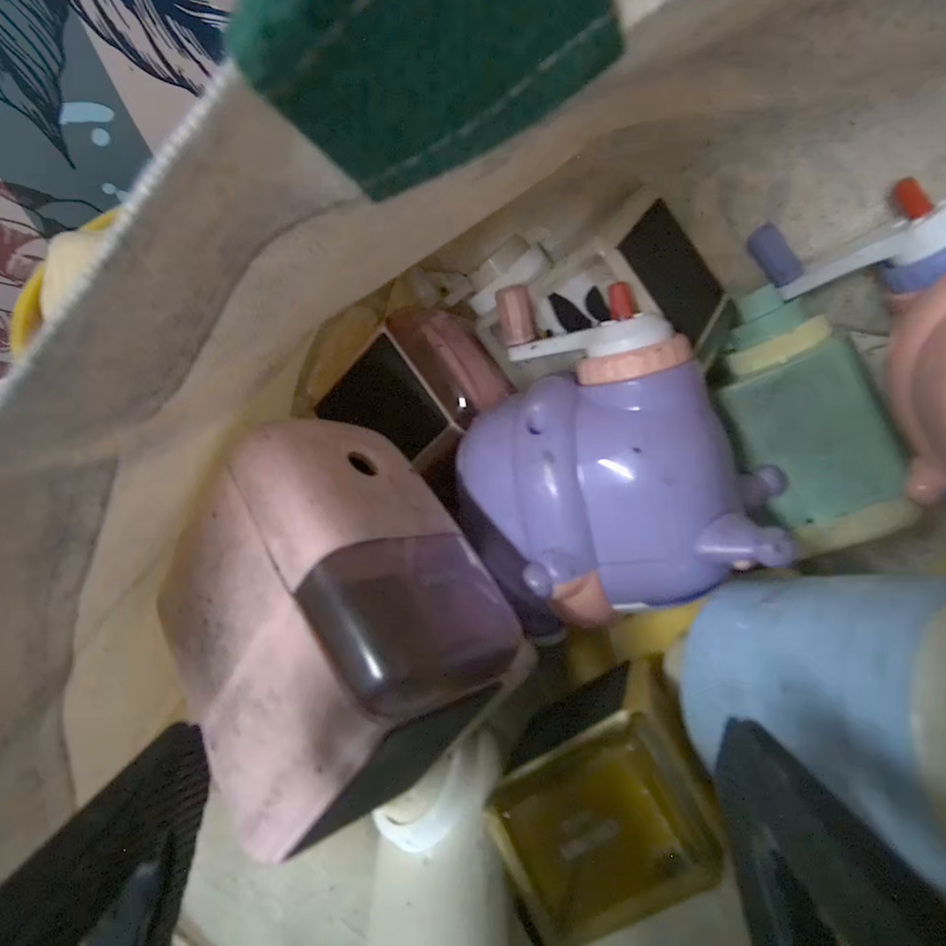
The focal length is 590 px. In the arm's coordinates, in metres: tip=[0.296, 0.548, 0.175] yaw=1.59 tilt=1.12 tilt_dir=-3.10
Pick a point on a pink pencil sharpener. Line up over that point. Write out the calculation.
Pink pencil sharpener: at (300, 587)
Where the gripper would land: (481, 810)
Gap right in the image ~ -0.036 m
Gap up in the image ~ 0.033 m
Image right, in the arm's axes = (cos(yaw), sin(yaw)) = (cos(1.59), sin(1.59)) = (-0.019, 1.000)
Image up, in the arm's axes = (-sin(yaw), cos(yaw)) = (-1.000, -0.019)
Move = gap right * image right + gap up * image up = -0.036 * (-0.019, 1.000) + 0.033 * (-1.000, -0.019) = (-0.032, -0.037) m
New position = tip + move = (0.296, 0.548) + (-0.032, -0.037) = (0.264, 0.511) m
Length of the move = sqrt((-0.032)**2 + (-0.037)**2) = 0.049 m
Lined up before moving (within 0.02 m)? 0.049 >= 0.02, so no
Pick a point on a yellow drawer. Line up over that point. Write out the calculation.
Yellow drawer: at (601, 804)
Where the gripper would land: (481, 810)
Gap right in the image ~ 0.030 m
Gap up in the image ~ 0.001 m
Image right, in the arm's axes = (cos(yaw), sin(yaw)) = (cos(1.59), sin(1.59)) = (-0.019, 1.000)
Image up, in the arm's axes = (-sin(yaw), cos(yaw)) = (-1.000, -0.019)
Move = gap right * image right + gap up * image up = 0.030 * (-0.019, 1.000) + 0.001 * (-1.000, -0.019) = (-0.002, 0.030) m
New position = tip + move = (0.296, 0.548) + (-0.002, 0.030) = (0.294, 0.578) m
Length of the move = sqrt((-0.002)**2 + 0.030**2) = 0.030 m
Lined up before moving (within 0.02 m)? 0.030 >= 0.02, so no
